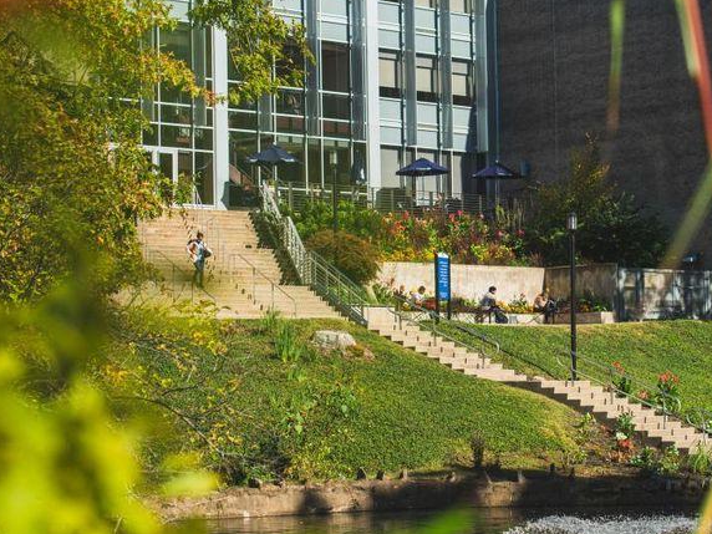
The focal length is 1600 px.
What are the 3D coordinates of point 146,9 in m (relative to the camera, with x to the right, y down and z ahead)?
(-3.33, -4.09, 25.28)

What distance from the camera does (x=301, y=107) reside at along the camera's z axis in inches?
2248

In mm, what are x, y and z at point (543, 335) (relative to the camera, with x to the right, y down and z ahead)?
(4915, 1796, 41820)

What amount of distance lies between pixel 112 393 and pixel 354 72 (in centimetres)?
5690

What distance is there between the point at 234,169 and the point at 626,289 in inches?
567

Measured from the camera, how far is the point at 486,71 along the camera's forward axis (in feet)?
202

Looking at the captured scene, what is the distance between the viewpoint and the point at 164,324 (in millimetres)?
13228

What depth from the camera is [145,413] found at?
1.71 meters

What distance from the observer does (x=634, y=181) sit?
56.6m

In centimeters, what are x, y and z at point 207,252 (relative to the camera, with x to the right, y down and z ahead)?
(-381, -38, 4096)

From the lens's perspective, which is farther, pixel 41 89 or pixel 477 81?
pixel 477 81

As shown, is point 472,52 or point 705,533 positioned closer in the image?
point 705,533

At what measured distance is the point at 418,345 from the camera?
127 feet

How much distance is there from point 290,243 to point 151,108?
7.62m

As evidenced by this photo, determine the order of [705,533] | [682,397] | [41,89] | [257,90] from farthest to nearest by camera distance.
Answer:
[682,397]
[257,90]
[41,89]
[705,533]

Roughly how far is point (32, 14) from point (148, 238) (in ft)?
138

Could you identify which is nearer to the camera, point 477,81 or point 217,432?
point 217,432

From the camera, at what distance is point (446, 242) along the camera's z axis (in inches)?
1995

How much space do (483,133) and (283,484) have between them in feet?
118

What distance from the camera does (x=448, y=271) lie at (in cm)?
4192

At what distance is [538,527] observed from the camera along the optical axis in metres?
24.3

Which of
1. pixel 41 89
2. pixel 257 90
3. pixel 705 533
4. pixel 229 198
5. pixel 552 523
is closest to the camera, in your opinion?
pixel 705 533

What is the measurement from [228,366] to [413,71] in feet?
95.8
